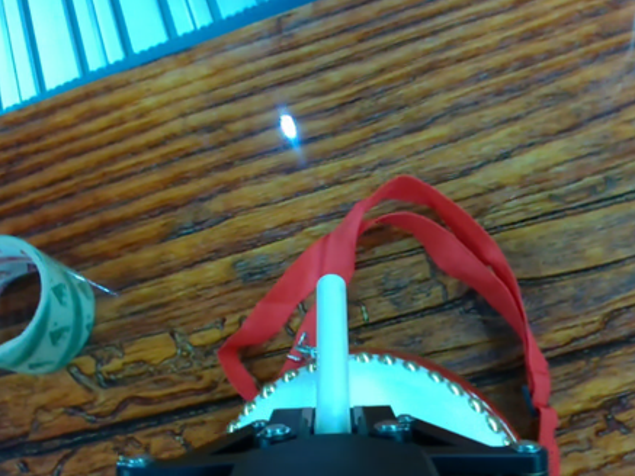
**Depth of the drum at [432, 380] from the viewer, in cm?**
approx. 32.6 cm

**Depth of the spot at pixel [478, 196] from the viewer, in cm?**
approx. 46.9 cm

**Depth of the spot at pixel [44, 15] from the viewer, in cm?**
approx. 59.3 cm

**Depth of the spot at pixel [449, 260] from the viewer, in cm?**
approx. 44.9 cm

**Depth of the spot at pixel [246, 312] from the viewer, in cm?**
approx. 47.1 cm

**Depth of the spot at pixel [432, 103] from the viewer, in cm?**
approx. 50.0 cm

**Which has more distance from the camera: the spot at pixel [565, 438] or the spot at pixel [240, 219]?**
the spot at pixel [240, 219]

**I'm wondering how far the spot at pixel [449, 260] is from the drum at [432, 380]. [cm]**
approx. 13.9 cm

